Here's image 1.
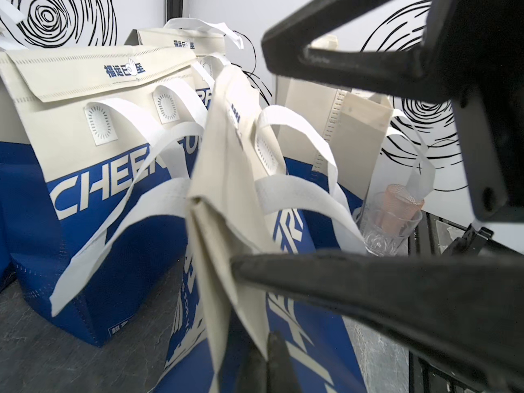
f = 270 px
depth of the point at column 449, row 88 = 11 cm.
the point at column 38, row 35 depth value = 51 cm.
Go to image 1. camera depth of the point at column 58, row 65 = 20 cm.
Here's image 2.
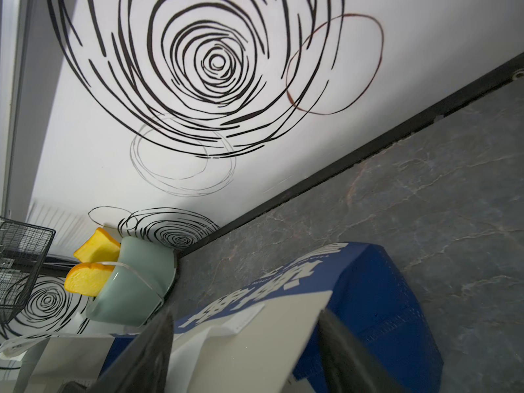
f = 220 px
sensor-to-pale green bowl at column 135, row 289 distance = 54 cm.
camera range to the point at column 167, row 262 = 60 cm.
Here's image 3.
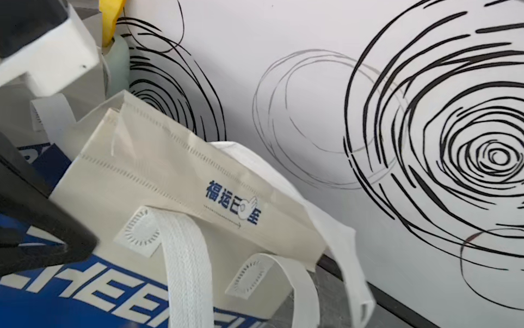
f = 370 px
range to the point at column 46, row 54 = 13 cm.
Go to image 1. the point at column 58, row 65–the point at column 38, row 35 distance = 45 cm.
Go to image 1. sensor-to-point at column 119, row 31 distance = 64 cm.
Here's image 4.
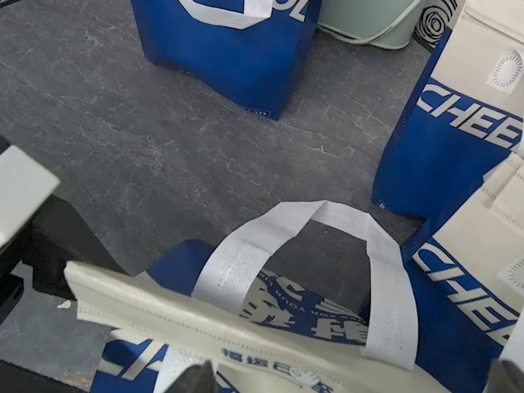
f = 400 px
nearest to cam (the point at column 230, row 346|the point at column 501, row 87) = The point at column 230, row 346.
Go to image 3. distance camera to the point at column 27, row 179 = 18 cm.
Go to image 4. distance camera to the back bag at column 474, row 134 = 33 cm.
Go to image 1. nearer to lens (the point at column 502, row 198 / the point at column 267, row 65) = The point at column 502, row 198.
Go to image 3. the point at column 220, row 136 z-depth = 58 cm.
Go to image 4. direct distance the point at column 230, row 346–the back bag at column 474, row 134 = 28 cm.
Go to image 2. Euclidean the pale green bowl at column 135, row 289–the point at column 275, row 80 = 56 cm.
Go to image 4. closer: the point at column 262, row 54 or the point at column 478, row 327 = The point at column 478, row 327.
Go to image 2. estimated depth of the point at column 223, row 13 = 23 cm.
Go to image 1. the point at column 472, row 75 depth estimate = 10 cm.
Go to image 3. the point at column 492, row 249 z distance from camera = 48 cm.
